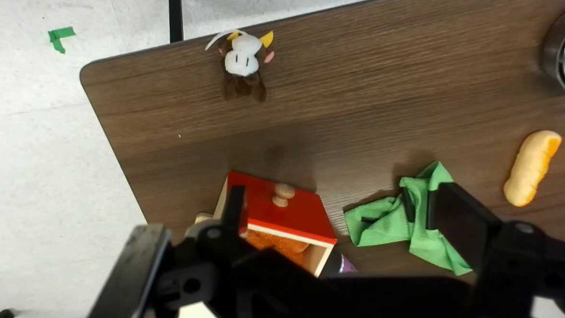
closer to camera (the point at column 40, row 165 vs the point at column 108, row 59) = the point at column 108, row 59
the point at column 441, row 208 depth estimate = 6 in
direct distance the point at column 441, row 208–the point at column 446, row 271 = 15 in
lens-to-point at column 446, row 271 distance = 19 in
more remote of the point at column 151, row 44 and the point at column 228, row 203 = the point at column 151, row 44
